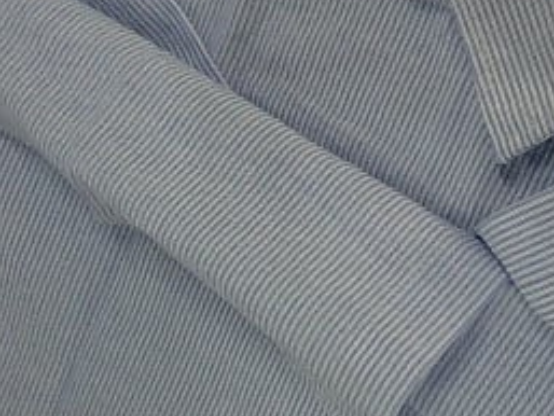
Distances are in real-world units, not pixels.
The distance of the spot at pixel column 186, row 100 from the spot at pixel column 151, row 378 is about 0.113 meters.
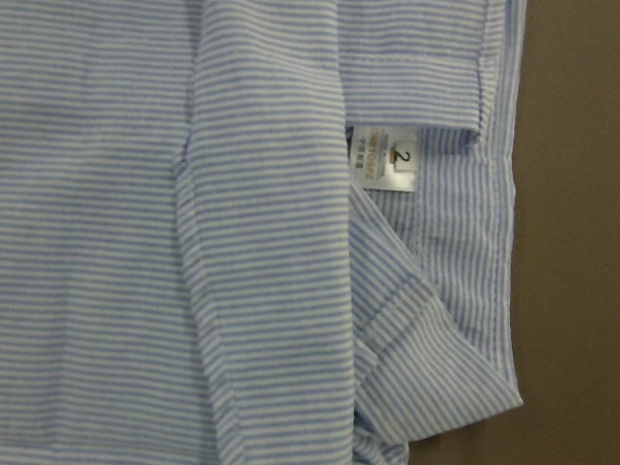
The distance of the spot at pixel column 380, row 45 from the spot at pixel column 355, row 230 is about 0.064 meters.
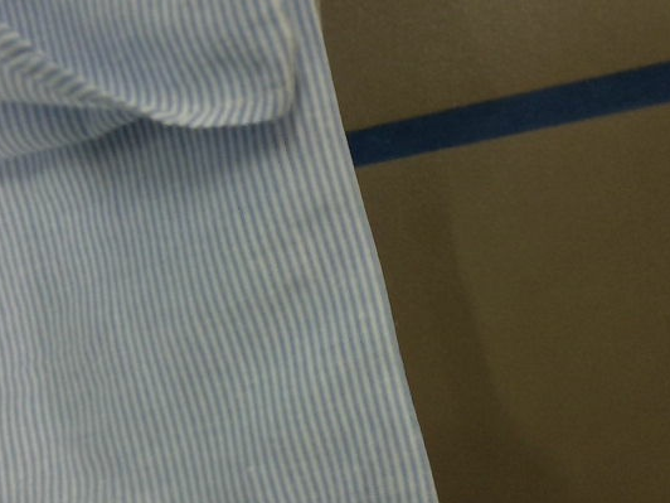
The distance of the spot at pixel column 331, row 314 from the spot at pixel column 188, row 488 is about 0.064 meters.
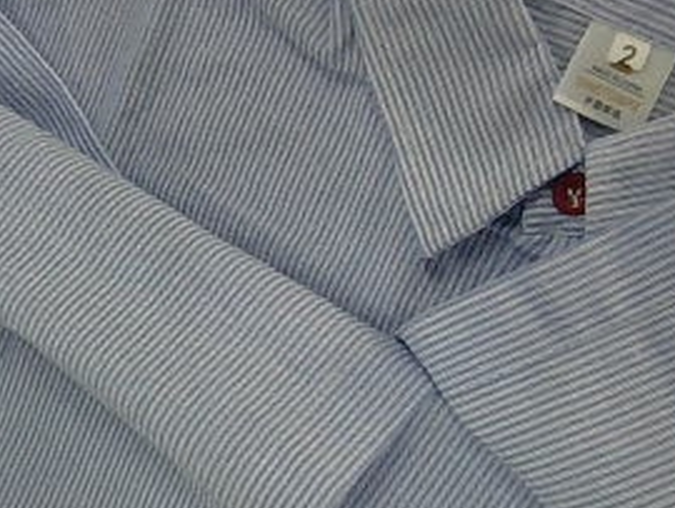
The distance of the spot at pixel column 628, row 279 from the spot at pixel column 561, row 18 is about 0.080 meters.
